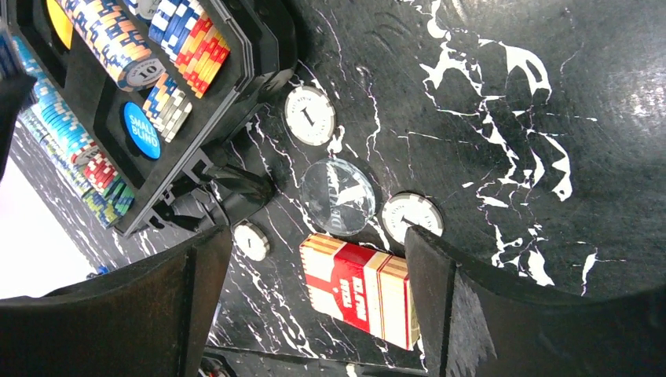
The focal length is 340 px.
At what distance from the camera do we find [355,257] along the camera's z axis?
9.54 inches

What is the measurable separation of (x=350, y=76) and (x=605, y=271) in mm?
168

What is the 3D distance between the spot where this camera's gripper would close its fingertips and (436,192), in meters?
0.09

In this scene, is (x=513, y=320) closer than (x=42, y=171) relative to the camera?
Yes

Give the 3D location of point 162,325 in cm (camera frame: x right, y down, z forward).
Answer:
(-4.5, 3.5, 8.9)

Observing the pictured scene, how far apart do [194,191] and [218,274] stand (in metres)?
0.18

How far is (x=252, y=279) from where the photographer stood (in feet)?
1.21

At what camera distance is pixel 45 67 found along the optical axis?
0.968 ft

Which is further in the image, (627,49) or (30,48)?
(30,48)

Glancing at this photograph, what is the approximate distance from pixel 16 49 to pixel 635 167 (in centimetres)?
32.7

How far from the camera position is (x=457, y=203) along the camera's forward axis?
0.647 feet

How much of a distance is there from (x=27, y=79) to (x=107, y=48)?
0.06 meters

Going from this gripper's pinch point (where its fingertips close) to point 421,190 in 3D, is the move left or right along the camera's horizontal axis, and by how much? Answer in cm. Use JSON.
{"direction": "right", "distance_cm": 6.1}

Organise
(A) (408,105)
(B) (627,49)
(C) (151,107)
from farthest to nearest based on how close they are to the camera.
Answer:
(C) (151,107), (A) (408,105), (B) (627,49)

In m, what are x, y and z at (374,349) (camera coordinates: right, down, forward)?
(0.037, 0.142, 0.306)

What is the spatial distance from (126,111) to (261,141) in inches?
4.82

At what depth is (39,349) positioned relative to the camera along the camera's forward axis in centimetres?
5.3

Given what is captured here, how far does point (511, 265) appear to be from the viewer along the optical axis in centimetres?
19.6

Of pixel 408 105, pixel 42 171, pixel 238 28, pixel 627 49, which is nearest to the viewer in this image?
pixel 627 49

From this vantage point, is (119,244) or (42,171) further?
(42,171)

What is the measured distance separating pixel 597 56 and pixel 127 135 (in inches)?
12.94

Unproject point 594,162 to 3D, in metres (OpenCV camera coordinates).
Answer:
(0.117, -0.013, 0.152)

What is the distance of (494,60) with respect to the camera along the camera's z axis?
155 millimetres

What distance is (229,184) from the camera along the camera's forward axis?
25.5 cm

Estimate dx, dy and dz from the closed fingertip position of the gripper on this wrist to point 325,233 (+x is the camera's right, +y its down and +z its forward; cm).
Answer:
(0.1, 1.6, 12.3)

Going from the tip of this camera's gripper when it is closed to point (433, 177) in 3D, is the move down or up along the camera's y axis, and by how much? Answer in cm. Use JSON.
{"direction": "up", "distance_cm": 2.6}

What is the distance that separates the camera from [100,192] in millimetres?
317
